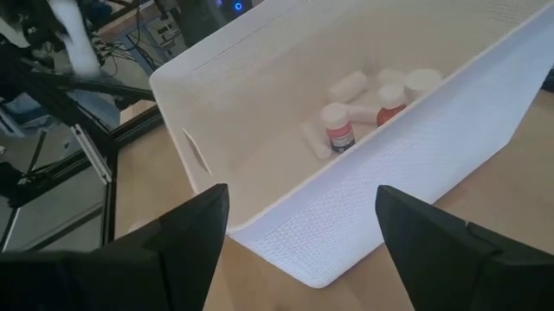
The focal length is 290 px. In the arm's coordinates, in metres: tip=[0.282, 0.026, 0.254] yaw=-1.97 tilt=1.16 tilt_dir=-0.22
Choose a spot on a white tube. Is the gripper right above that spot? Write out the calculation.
White tube: at (314, 138)
Spot straight below the gripper: below the picture
Offset right in the picture ≈ -0.042 m
Offset up in the picture ≈ 0.285 m
Picture right, in the arm's axes = (cos(yaw), sin(yaw)) = (cos(-1.97), sin(-1.97)) = (-0.389, -0.921)
Picture up, in the arm's axes = (-sin(yaw), cos(yaw)) = (0.921, -0.389)
Move = offset right × picture right + offset up × picture up = -0.042 × (-0.389, -0.921) + 0.285 × (0.921, -0.389) = (0.279, -0.072) m
Goal = tip + move = (0.282, 0.026) + (0.279, -0.072) = (0.561, -0.046) m
Length of the move = √(0.279² + (-0.072)²) = 0.288 m
Lined up (within 0.02 m)? 0.288 ≥ 0.02, so no
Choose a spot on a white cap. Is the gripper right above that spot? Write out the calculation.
White cap: at (393, 91)
Spot straight below the gripper: below the picture
Offset right in the picture ≈ 0.082 m
Offset up in the picture ≈ 0.246 m
Picture right, in the arm's axes = (cos(yaw), sin(yaw)) = (cos(-1.97), sin(-1.97)) = (-0.389, -0.921)
Picture up, in the arm's axes = (-sin(yaw), cos(yaw)) = (0.921, -0.389)
Move = offset right × picture right + offset up × picture up = 0.082 × (-0.389, -0.921) + 0.246 × (0.921, -0.389) = (0.195, -0.171) m
Goal = tip + move = (0.282, 0.026) + (0.195, -0.171) = (0.477, -0.145) m
Length of the move = √(0.195² + (-0.171)²) = 0.259 m
Lined up (within 0.02 m)? 0.259 ≥ 0.02, so no
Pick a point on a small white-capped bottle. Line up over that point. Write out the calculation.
Small white-capped bottle: at (335, 119)
Spot straight below the gripper: below the picture
Offset right in the picture ≈ 0.002 m
Offset up in the picture ≈ 0.256 m
Picture right, in the arm's axes = (cos(yaw), sin(yaw)) = (cos(-1.97), sin(-1.97)) = (-0.389, -0.921)
Picture up, in the arm's axes = (-sin(yaw), cos(yaw)) = (0.921, -0.389)
Move = offset right × picture right + offset up × picture up = 0.002 × (-0.389, -0.921) + 0.256 × (0.921, -0.389) = (0.235, -0.101) m
Goal = tip + move = (0.282, 0.026) + (0.235, -0.101) = (0.517, -0.075) m
Length of the move = √(0.235² + (-0.101)²) = 0.256 m
Already lined up (within 0.02 m)? 0.256 ≥ 0.02, so no
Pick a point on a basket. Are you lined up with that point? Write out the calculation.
Basket: at (239, 89)
Spot straight below the gripper: below the picture
Offset right in the picture ≈ -0.130 m
Offset up in the picture ≈ 0.329 m
Picture right, in the arm's axes = (cos(yaw), sin(yaw)) = (cos(-1.97), sin(-1.97)) = (-0.389, -0.921)
Picture up, in the arm's axes = (-sin(yaw), cos(yaw)) = (0.921, -0.389)
Move = offset right × picture right + offset up × picture up = -0.130 × (-0.389, -0.921) + 0.329 × (0.921, -0.389) = (0.354, -0.008) m
Goal = tip + move = (0.282, 0.026) + (0.354, -0.008) = (0.636, 0.018) m
Length of the move = √(0.354² + (-0.008)²) = 0.354 m
Lined up (within 0.02 m)? 0.354 ≥ 0.02, so no
